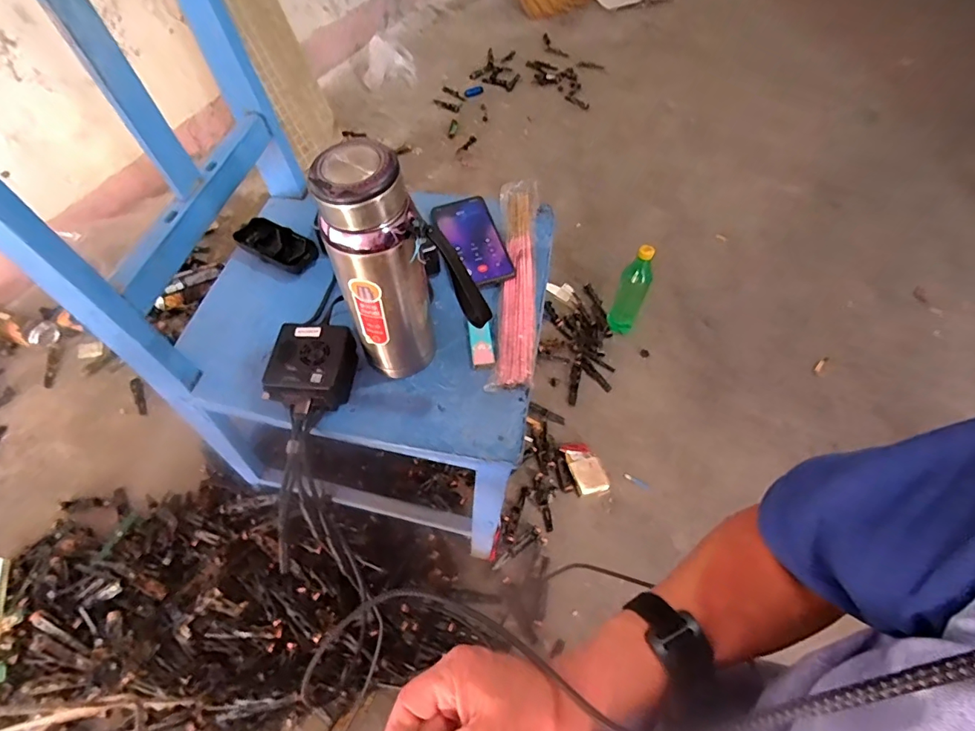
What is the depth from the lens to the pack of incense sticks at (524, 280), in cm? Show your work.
Edges: (522, 181), (513, 387)
Actual size across the view ~ 26.1 cm
Apparent size = sqrt((522 - 513)**2 + (387 - 181)**2) = 206 px
Focal length ~ 480 px
Depth = focal length * actual size / apparent size = 480 * 26.1 / 206 = 60.8 cm
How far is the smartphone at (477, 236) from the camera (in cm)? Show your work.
Edges: (454, 201), (492, 285)
Actual size across the view ~ 12.3 cm
Apparent size = sqrt((492 - 454)**2 + (285 - 201)**2) = 92 px
Depth = focal length * actual size / apparent size = 480 * 12.3 / 92 = 64.2 cm
